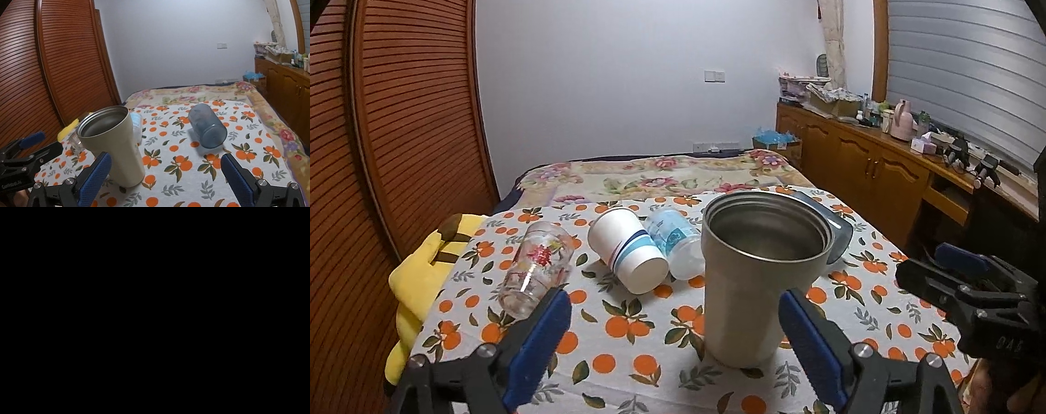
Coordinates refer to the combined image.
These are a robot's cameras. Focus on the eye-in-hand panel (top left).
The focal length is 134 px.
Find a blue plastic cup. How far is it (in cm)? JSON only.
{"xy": [207, 126], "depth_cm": 25.5}
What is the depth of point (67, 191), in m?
0.051
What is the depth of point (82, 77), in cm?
96.8
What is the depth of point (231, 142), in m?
0.274
